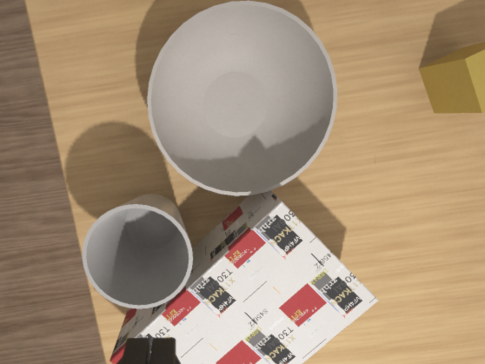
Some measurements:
If the end effector travels 400 millimeters straight along where it's pointed, does it stop short of the block @ (467, 79)? (Y/N)
N.
If the end effector travels 100 millimeters straight along where it's pointed, does it stop short of the bowl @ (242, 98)? (Y/N)
Y.
If the end effector travels 100 millimeters straight along where it's pointed, does it stop short of the cup? (Y/N)
Y.
If the end effector travels 80 millimeters straight along where it's pointed, does it stop short of the box @ (253, 303)? (Y/N)
Y.
If the end effector travels 170 millimeters straight along where it's pointed, does it stop short of the spot at pixel (455, 205)? (Y/N)
Y.
If the end effector travels 100 millimeters straight along where it's pointed, does it stop short of the spot at pixel (351, 183)? (Y/N)
Y.
Give the straight-line distance between the spot at pixel (122, 94) and the tool tip. Give it in millimetres. Leave out the unit.
268
